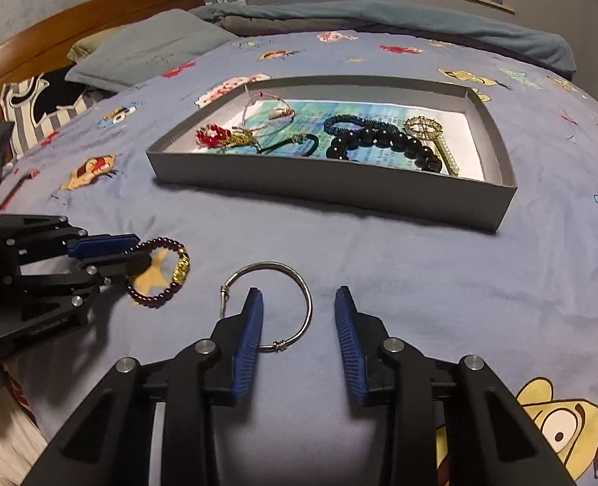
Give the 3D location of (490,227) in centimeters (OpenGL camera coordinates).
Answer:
(11.6, 0.8, -13.2)

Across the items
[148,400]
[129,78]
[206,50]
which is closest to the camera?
[148,400]

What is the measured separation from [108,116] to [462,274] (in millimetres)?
715

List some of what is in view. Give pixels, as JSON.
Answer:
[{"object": "silver wire bangle", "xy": [307, 294]}]

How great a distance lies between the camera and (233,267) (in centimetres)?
14.7

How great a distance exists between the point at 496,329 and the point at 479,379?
0.174 ft

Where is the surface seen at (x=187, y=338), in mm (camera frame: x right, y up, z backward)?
(-56, -49, -122)

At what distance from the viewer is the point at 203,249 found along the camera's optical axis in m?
0.160

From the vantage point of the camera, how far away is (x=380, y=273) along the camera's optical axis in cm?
12.8

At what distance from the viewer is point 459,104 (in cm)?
22.9

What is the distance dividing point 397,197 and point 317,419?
12.1 centimetres

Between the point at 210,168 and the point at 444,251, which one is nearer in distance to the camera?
the point at 444,251

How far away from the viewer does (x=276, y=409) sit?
0.094m

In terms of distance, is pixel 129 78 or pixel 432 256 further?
pixel 129 78

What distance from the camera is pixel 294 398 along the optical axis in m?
0.096

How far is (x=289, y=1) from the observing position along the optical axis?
1.583 metres

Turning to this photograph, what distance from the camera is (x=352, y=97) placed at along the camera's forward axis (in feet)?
0.919

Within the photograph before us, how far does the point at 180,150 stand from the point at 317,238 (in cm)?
19.3
